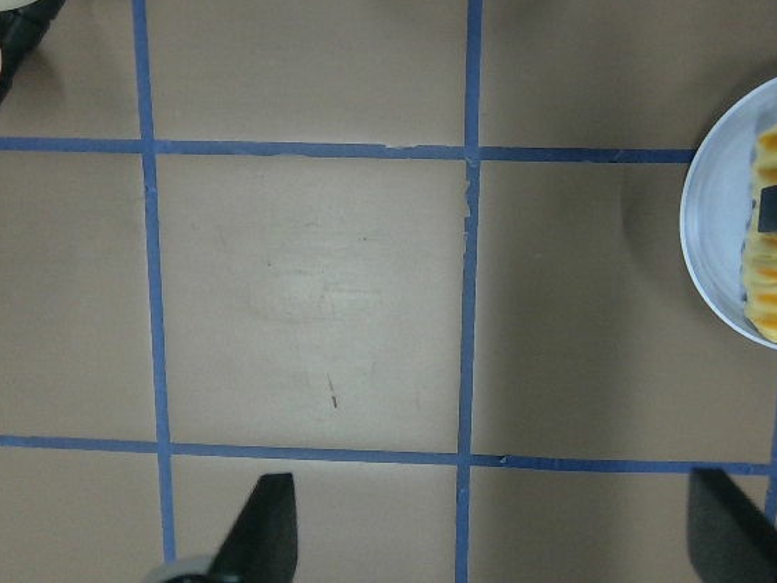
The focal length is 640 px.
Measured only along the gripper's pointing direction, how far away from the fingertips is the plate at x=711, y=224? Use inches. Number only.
12.1
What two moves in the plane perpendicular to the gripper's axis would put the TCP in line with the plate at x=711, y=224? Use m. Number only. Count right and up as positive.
(+0.185, +0.046)
